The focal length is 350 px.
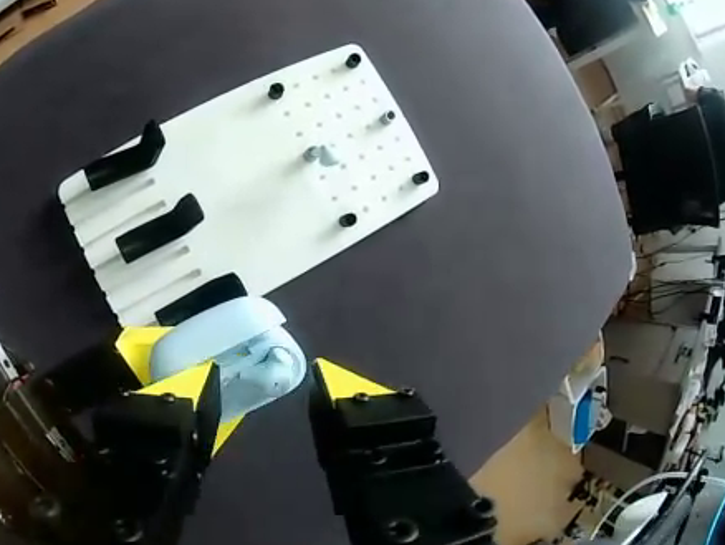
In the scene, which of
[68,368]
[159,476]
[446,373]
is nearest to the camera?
[159,476]

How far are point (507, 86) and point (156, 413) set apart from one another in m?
0.449

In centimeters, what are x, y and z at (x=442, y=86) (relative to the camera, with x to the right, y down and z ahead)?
(9.3, -18.6, 32.2)

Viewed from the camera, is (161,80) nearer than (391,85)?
Yes

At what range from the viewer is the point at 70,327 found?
0.684ft

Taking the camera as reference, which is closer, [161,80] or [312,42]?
[161,80]

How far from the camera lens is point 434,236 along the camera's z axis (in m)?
0.323

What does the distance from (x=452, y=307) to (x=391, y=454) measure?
0.893 feet

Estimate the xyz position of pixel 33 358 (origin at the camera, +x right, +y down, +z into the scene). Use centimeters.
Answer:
(-27.0, 8.6, 19.4)

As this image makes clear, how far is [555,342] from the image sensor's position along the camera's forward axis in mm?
409

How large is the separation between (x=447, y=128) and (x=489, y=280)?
6.23 inches

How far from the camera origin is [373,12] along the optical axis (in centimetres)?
29.1

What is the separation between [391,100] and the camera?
29.3cm

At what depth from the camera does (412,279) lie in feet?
1.039

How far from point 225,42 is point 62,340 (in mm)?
298

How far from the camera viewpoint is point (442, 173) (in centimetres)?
32.3

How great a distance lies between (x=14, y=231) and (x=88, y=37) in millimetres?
194

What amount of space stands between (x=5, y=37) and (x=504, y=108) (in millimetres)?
1568

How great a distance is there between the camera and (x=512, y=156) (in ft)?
1.180

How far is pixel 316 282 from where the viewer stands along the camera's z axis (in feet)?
0.928

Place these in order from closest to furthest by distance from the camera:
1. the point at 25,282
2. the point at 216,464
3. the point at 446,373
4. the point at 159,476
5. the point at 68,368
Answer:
1. the point at 159,476
2. the point at 68,368
3. the point at 25,282
4. the point at 216,464
5. the point at 446,373

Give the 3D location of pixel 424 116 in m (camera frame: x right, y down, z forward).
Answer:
(0.066, -0.147, 0.314)

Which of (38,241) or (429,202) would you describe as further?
(429,202)
